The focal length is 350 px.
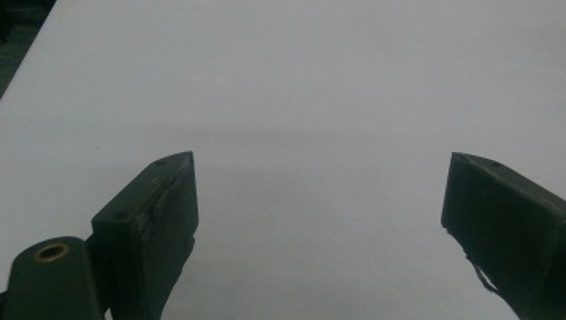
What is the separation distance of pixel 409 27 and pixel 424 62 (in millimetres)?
40

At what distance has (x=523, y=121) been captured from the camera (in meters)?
0.204

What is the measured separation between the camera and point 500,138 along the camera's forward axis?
19.1 centimetres

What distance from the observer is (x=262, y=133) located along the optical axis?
0.556 ft

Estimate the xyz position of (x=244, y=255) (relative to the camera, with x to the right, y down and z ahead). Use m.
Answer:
(-0.015, 0.037, 0.131)

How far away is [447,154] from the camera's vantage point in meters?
0.178

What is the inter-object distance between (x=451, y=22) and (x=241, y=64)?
17.3 cm

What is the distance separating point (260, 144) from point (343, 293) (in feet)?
0.250

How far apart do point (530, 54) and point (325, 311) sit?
250mm

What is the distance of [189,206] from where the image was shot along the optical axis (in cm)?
9.0

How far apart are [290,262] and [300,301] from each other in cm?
1.5

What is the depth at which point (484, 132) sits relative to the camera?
192 mm

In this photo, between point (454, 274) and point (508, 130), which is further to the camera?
point (508, 130)

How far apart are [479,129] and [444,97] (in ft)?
0.091

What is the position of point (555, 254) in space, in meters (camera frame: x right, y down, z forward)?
(0.052, 0.018, 0.064)

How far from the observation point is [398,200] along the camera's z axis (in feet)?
0.513

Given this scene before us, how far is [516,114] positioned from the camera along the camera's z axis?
206 millimetres

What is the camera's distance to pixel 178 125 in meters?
0.166

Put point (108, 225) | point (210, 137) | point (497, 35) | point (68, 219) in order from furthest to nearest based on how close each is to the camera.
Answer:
point (497, 35)
point (210, 137)
point (68, 219)
point (108, 225)

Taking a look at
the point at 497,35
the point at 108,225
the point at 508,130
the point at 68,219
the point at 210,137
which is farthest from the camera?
the point at 497,35

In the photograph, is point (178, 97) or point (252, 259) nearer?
point (252, 259)

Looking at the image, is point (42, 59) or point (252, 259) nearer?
point (252, 259)

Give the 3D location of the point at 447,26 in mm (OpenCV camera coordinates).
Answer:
(125, -101, 260)
